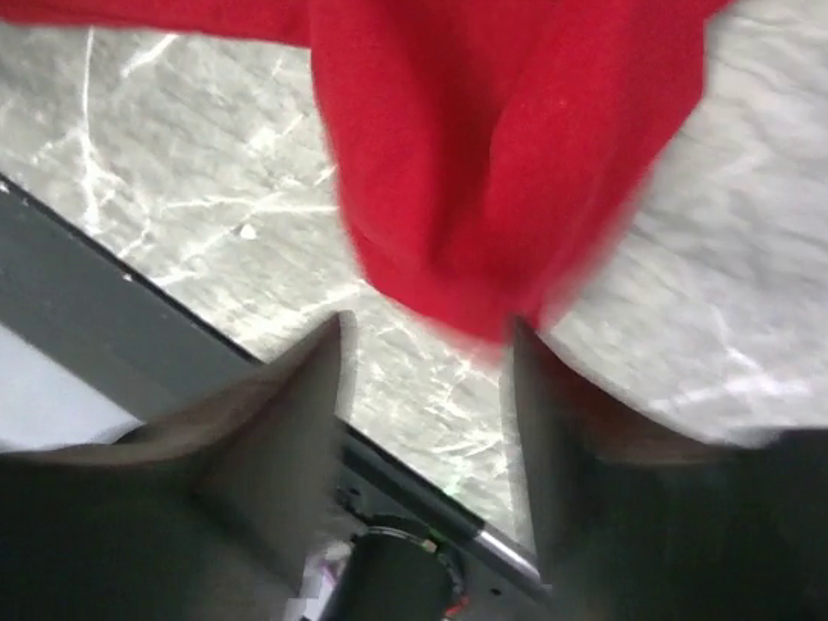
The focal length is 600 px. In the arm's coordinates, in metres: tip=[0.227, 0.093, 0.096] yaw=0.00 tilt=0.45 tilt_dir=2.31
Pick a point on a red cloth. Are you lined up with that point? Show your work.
Red cloth: pixel (503, 40)
Spot straight below the gripper: (486, 222)
Offset right in the image ≈ -0.002 m
Offset up in the image ≈ 0.053 m
Image right, in the arm's axes = (cos(yaw), sin(yaw)) = (cos(0.00), sin(0.00)) = (1.000, 0.000)
Image up, in the arm's axes = (-sin(yaw), cos(yaw)) = (0.000, 1.000)
Move = offset right × image right + offset up × image up = -0.002 × (1.000, 0.000) + 0.053 × (0.000, 1.000) = (-0.002, 0.053) m
Target = tip + move = (0.227, 0.093) + (-0.002, 0.053) = (0.225, 0.146) m
Length of the move = √((-0.002)² + 0.053²) = 0.053 m
Lined up (within 0.02 m)? 0.053 ≥ 0.02, so no
